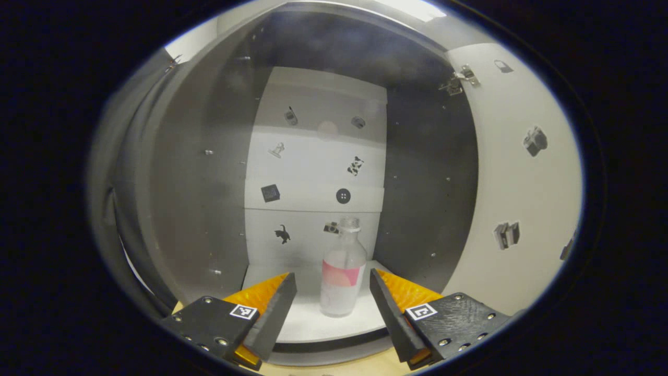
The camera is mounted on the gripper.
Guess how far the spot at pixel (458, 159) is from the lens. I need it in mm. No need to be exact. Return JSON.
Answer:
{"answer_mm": 229}
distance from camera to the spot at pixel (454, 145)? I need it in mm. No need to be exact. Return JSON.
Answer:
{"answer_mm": 236}
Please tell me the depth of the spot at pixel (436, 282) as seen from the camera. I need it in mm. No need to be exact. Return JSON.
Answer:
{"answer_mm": 235}
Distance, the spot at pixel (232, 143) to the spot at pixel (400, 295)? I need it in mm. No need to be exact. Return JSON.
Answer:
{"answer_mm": 311}
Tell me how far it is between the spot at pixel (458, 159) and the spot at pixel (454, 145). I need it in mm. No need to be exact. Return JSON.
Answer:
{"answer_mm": 31}
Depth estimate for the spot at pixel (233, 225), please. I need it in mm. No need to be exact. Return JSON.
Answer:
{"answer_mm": 270}
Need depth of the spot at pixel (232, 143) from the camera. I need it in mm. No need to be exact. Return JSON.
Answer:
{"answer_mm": 231}
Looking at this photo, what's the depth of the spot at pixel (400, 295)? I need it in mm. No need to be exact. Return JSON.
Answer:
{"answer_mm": 93}
